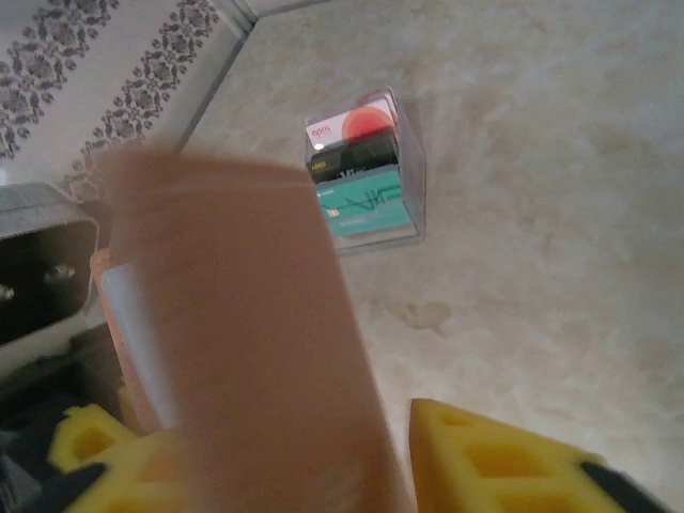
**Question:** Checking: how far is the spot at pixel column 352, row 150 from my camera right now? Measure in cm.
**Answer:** 38.5 cm

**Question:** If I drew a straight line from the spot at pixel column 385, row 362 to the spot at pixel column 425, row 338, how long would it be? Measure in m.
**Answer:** 0.039 m

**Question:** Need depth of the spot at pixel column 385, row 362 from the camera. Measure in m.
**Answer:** 0.345 m

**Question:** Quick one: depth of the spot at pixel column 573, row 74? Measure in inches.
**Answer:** 14.4 in

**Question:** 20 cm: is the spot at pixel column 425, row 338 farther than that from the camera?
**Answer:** yes

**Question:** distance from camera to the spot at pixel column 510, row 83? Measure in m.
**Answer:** 0.398 m

